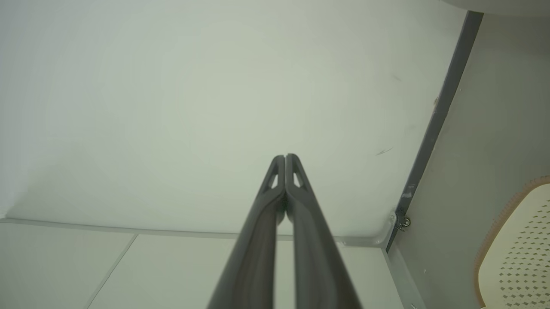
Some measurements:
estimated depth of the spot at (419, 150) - 77.8 centimetres
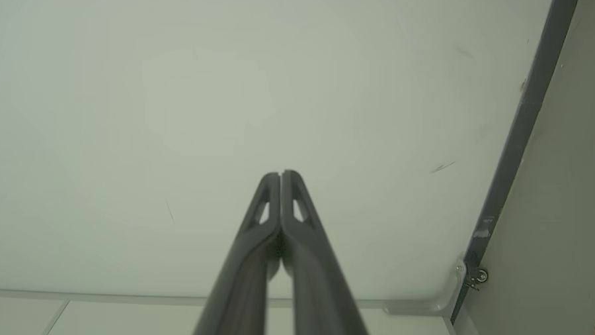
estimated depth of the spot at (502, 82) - 71.9 centimetres
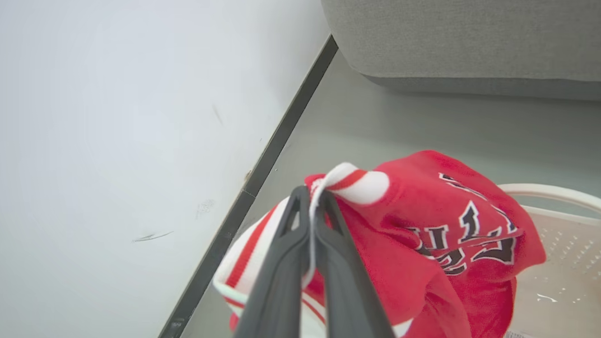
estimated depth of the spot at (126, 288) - 53.4 centimetres
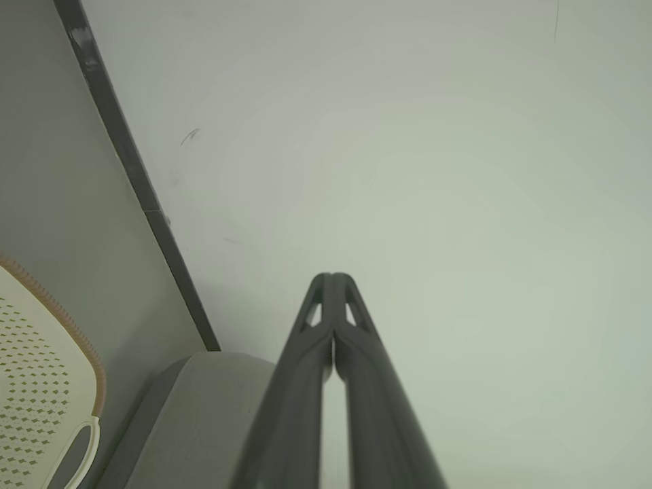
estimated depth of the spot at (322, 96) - 65.1 centimetres
